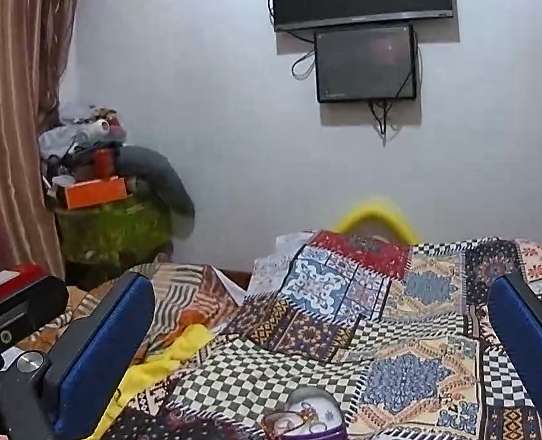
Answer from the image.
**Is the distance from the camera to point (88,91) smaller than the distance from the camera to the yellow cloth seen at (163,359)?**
no

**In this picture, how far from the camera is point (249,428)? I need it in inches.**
About 19.3 in from the camera.

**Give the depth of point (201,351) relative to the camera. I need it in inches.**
It's roughly 28.2 in from the lens.

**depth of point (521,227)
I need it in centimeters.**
It's about 140.9 cm away.

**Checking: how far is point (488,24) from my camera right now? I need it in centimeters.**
Close to 122.5 cm.

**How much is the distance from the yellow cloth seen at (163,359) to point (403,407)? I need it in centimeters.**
About 43.8 cm apart.

